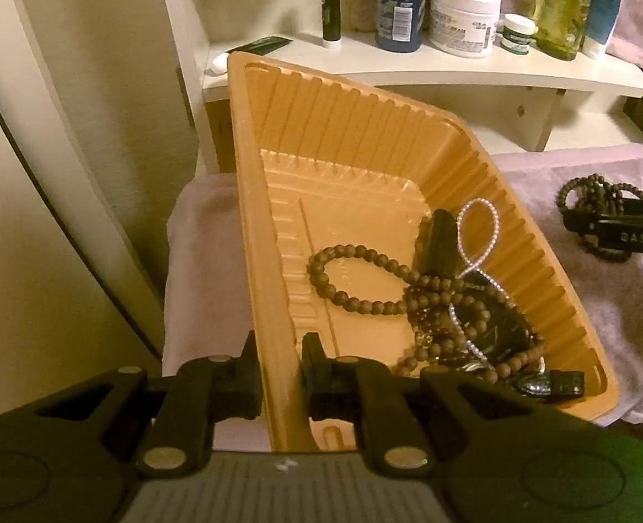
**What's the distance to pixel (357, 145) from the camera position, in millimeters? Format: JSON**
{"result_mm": 313}

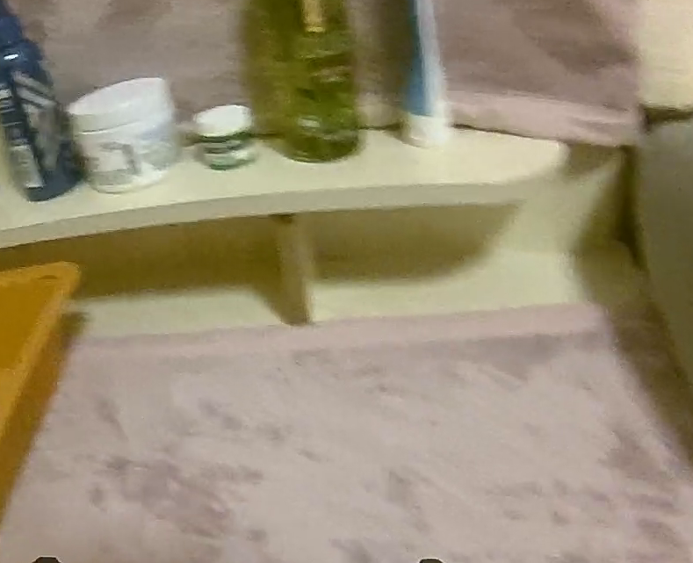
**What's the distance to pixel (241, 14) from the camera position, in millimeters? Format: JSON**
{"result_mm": 396}

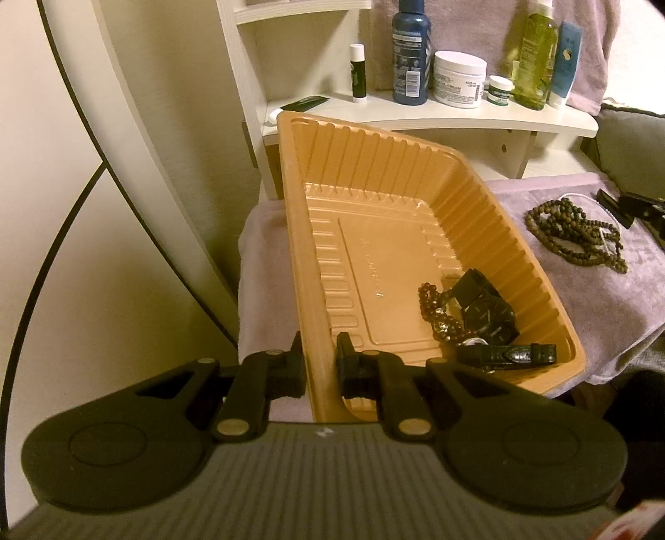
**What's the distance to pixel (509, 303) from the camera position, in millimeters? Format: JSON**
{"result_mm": 225}

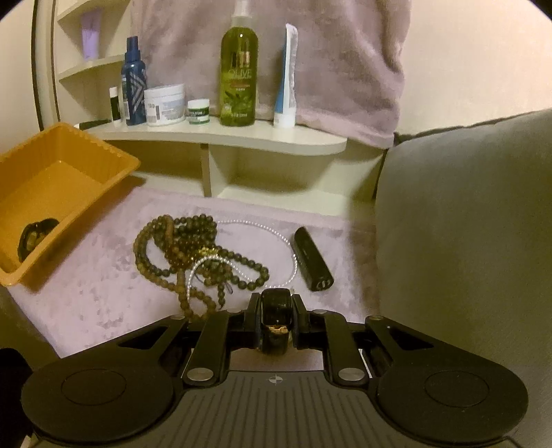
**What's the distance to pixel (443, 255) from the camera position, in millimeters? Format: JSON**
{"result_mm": 145}

